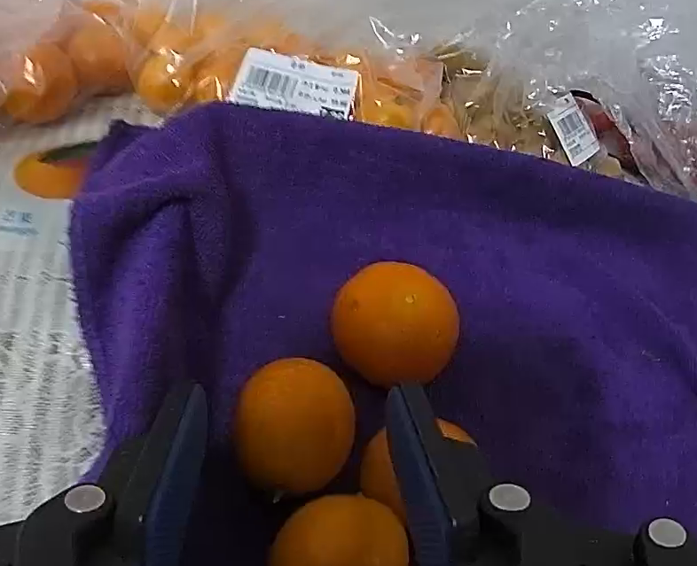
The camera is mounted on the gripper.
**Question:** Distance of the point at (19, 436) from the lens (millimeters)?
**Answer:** 133

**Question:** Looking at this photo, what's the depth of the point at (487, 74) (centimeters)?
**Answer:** 28

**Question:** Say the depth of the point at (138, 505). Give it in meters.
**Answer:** 0.08

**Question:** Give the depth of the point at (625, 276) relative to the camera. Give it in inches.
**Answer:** 10

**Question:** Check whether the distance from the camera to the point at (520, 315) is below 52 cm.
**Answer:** Yes

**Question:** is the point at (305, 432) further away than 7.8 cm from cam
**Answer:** Yes

